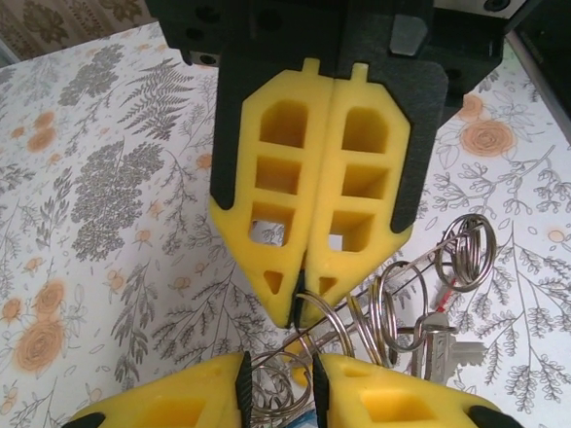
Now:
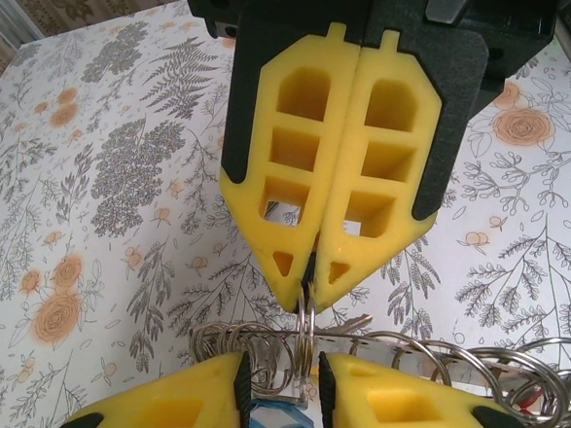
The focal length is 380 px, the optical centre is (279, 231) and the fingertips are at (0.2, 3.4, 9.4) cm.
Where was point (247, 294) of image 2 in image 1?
[230, 312]
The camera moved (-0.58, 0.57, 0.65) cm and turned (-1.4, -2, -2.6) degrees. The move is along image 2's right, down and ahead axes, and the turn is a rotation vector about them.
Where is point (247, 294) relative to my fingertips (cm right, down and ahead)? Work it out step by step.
In image 1: (230, 312)
Lens distortion: small
Corrected for the turn = (230, 312) rotated by (1.4, 2, 2.6) degrees = (240, 300)
Shift in x = 240 - 247 = -7 px, too small to triangulate
Depth by eye ≈ 27.6 cm
Right of the camera = (x - centre x) * depth / focal length = (247 - 279) * 27.6 / 380 = -2.3 cm
Down from the camera = (y - centre y) * depth / focal length = (294 - 231) * 27.6 / 380 = 4.6 cm
From the fingertips = (right, down, depth) - fingertips = (-2.3, 4.6, 27.6) - (0.2, 3.4, 9.4) = (-2.5, 1.2, 18.2) cm
Would closing now pinch that exact spot? no
